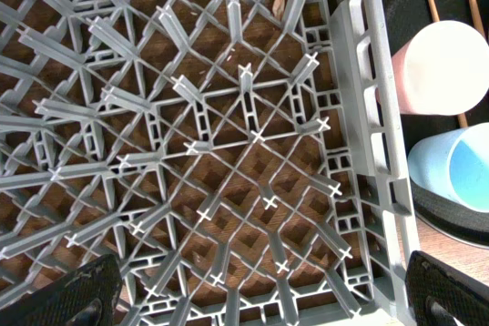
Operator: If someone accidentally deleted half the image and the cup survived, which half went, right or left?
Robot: left
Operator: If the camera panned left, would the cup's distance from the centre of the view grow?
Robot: yes
